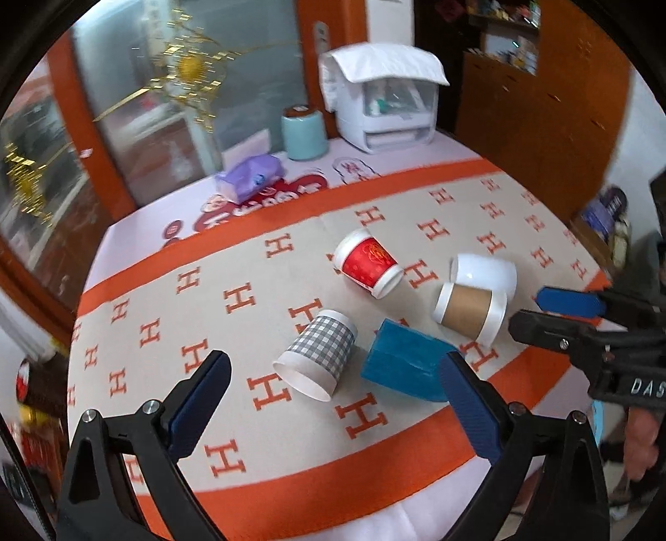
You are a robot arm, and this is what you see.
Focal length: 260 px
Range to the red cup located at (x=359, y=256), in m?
0.320 m
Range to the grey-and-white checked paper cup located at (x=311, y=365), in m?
0.234 m
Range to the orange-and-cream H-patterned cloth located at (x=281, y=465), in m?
0.227 m
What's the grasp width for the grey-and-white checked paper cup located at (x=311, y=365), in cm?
5.8 cm
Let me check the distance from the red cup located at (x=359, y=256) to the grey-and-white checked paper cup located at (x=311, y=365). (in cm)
15.1 cm
